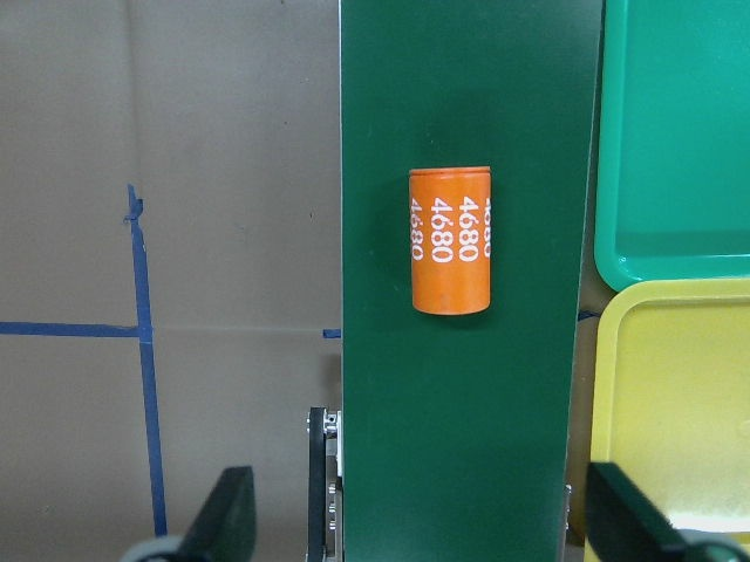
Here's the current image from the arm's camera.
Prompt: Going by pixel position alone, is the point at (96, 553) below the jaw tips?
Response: yep

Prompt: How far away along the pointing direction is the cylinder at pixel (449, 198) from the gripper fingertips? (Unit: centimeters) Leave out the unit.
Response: 14.1

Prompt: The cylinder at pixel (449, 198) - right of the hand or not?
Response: yep

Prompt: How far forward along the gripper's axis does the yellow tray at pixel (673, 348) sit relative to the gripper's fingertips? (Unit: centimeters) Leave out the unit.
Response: 25.3

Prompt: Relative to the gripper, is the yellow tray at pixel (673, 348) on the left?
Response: nope

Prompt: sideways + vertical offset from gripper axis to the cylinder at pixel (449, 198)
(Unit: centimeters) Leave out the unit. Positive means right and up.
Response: (2.6, 9.1)

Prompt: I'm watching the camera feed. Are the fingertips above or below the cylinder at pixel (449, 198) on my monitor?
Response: below

